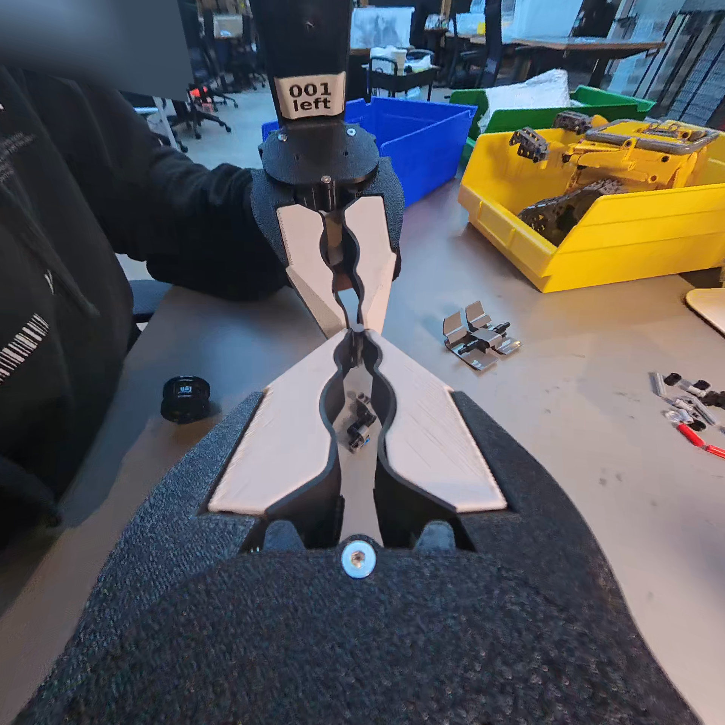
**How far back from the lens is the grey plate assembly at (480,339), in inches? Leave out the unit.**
10.4

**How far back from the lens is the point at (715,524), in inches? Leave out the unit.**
7.0

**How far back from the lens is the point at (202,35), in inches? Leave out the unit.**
133.9

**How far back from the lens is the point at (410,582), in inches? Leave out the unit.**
1.9

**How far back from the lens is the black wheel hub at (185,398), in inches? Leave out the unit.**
8.2

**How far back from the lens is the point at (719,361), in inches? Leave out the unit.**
10.2

